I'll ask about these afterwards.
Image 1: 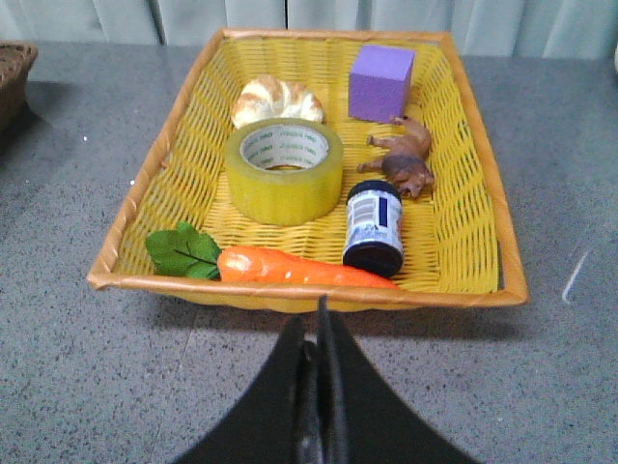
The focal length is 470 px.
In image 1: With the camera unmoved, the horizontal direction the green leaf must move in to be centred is right.
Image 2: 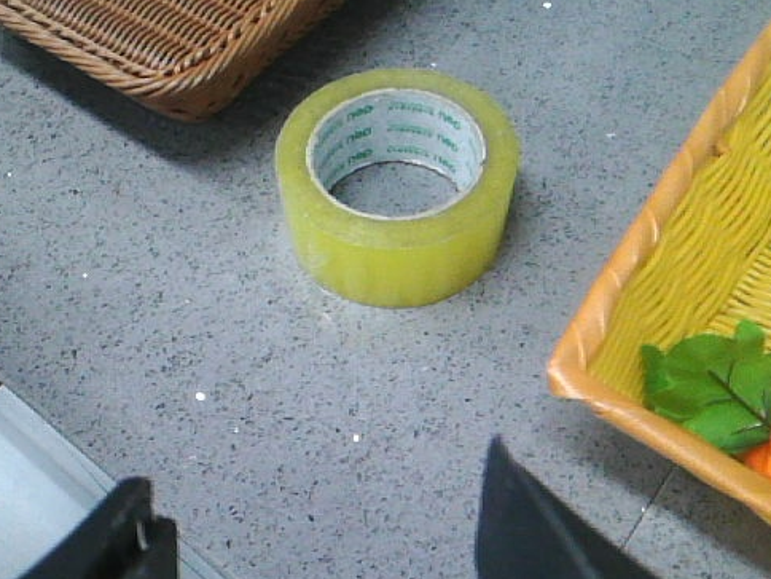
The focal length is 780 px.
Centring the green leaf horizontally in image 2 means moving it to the left.
